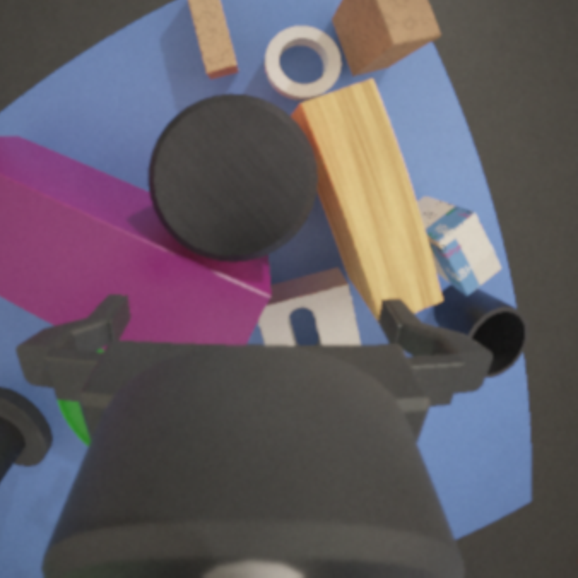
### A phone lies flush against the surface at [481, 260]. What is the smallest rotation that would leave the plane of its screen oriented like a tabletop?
0 degrees.

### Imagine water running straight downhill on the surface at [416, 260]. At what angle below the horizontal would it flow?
0 degrees.

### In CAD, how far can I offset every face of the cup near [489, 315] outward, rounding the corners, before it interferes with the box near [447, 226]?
26mm.

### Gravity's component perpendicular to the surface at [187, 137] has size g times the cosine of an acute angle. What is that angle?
0 degrees.

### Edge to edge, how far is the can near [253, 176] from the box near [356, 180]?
5mm.

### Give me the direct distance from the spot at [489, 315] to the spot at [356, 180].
131mm.

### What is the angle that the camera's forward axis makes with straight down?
20 degrees.

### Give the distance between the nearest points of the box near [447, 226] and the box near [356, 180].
9mm.

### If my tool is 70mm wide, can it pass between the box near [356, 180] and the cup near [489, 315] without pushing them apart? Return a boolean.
False

